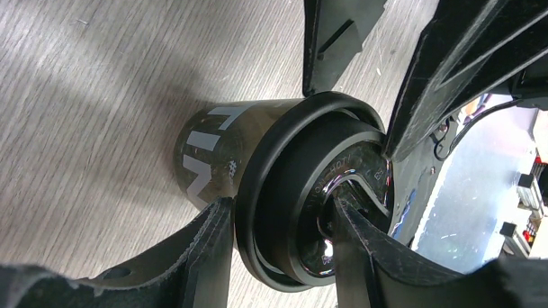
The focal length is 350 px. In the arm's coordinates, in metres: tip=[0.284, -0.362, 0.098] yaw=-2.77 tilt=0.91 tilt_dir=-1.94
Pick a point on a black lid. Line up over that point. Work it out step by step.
Black lid: pixel (288, 204)
Where the gripper would land: (280, 204)
Error right in the picture ~ -0.014 m (as if seen from straight overhead; perspective puts the point's pixel right of the landing spot)
Error up in the picture ~ 0.009 m
Picture right, in the arm's axes = (cos(yaw), sin(yaw)) = (cos(-2.77), sin(-2.77)) = (-0.932, -0.363)
Picture up, in the arm's axes = (-sin(yaw), cos(yaw)) = (0.363, -0.932)
Move = error right * picture right + error up * picture up = -0.014 * (-0.932, -0.363) + 0.009 * (0.363, -0.932) = (0.016, -0.003) m
Target = tip + move = (0.284, -0.362) + (0.016, -0.003) = (0.300, -0.365) m
Distance to move = sqrt(0.016**2 + (-0.003)**2) = 0.016 m
Already lined up (within 0.02 m)? 0.016 < 0.02, so yes
